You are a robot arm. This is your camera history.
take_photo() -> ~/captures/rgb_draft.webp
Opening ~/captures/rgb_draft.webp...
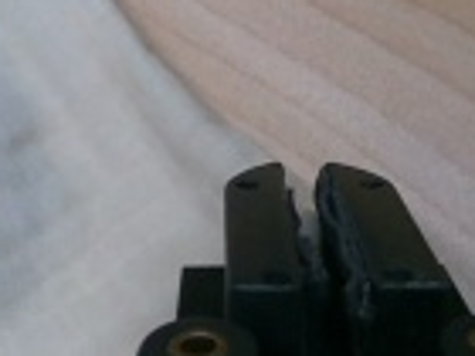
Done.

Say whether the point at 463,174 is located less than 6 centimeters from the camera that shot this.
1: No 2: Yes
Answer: 1
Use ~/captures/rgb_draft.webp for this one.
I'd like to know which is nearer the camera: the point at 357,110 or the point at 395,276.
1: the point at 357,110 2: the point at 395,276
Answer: 2
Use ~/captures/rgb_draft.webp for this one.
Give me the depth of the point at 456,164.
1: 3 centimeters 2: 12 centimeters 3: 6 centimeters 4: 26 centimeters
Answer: 2
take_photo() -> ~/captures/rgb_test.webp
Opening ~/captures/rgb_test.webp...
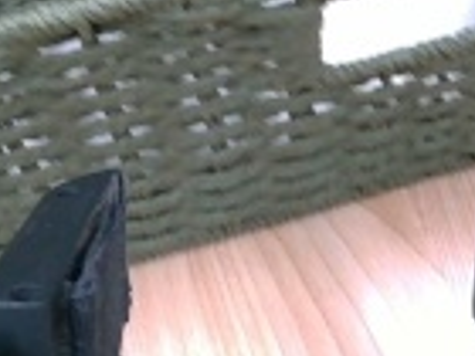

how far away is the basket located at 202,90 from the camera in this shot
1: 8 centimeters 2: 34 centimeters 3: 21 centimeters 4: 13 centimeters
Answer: 3
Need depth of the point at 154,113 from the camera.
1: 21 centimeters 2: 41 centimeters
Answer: 1
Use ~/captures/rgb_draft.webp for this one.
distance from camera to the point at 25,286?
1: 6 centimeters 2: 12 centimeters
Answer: 2
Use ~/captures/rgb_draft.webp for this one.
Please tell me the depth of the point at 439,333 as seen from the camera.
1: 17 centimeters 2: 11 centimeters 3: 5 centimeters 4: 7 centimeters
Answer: 4
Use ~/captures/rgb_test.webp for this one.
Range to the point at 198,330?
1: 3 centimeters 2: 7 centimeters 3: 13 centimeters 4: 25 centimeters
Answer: 4
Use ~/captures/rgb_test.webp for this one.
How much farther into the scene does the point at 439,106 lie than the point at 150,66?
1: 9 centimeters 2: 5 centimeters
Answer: 2
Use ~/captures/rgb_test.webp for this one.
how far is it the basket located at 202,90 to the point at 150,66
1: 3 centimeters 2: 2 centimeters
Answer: 2
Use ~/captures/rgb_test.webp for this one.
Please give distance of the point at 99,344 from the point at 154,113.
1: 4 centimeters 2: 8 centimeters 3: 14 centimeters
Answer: 3
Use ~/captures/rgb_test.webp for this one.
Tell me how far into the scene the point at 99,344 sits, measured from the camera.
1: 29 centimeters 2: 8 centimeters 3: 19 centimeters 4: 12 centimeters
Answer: 2
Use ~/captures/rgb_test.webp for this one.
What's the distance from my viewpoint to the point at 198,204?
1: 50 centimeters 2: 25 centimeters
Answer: 2
